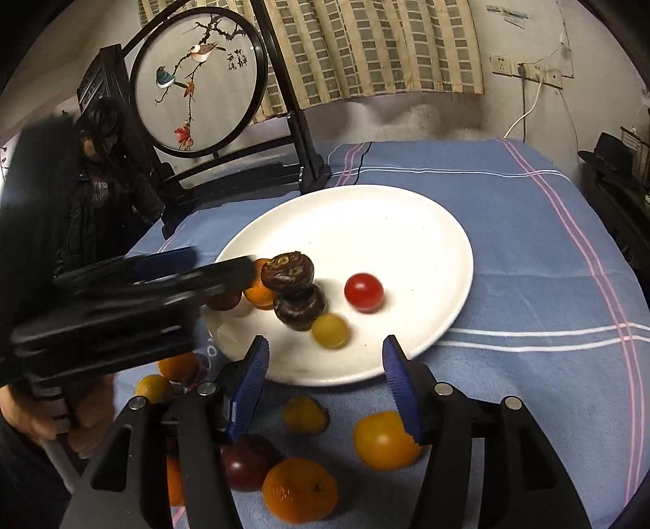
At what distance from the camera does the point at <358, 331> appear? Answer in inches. 7.6 inches
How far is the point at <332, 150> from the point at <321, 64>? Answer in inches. 19.5 inches
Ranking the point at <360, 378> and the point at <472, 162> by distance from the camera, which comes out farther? the point at <472, 162>
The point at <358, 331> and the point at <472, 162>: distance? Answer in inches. 15.2 inches
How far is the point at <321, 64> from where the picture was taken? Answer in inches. 25.9 inches
